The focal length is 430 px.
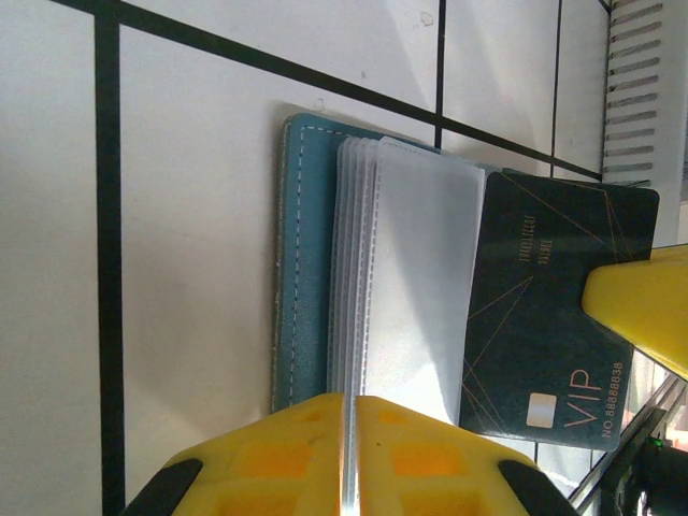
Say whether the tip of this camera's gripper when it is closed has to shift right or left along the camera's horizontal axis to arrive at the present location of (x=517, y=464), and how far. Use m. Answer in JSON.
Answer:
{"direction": "right", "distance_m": 0.025}

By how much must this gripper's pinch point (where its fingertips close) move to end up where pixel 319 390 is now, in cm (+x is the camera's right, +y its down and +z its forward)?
(-0.7, -0.2, 1.0)

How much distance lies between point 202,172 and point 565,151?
0.201m

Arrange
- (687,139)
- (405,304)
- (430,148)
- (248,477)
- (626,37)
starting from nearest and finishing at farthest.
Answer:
(248,477) < (405,304) < (430,148) < (687,139) < (626,37)

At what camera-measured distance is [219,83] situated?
87 mm

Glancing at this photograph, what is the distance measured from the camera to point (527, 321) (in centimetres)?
13.8

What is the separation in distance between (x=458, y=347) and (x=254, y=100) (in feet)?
0.309

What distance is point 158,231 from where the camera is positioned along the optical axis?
8.0 centimetres

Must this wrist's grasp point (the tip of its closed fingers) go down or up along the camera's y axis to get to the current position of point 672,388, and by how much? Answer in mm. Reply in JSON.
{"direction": "down", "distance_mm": 122}

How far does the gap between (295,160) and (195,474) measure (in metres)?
0.065

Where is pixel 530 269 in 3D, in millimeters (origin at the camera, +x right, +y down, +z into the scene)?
(61, 3, 137)

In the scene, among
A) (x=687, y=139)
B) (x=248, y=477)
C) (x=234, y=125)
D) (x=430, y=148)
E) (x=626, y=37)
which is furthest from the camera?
(x=626, y=37)

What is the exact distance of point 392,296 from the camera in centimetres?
10.8

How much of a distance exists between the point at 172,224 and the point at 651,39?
282mm

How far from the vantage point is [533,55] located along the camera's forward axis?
18.7 cm

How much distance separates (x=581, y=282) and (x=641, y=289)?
1.7 centimetres

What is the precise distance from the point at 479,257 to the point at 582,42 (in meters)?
0.169

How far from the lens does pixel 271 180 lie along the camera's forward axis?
97mm

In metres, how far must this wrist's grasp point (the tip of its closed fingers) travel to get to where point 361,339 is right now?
0.018

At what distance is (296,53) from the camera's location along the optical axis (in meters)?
0.099

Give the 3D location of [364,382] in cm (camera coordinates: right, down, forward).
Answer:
(0.6, 3.0, 10.4)

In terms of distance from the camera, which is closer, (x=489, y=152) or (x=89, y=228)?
(x=89, y=228)

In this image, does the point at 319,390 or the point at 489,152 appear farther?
the point at 489,152

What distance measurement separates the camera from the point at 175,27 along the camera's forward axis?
0.261 feet

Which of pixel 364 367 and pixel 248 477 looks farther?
pixel 364 367

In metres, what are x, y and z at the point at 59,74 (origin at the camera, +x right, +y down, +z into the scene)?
(-0.045, -0.030, 0.068)

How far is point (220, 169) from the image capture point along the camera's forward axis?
0.088 m
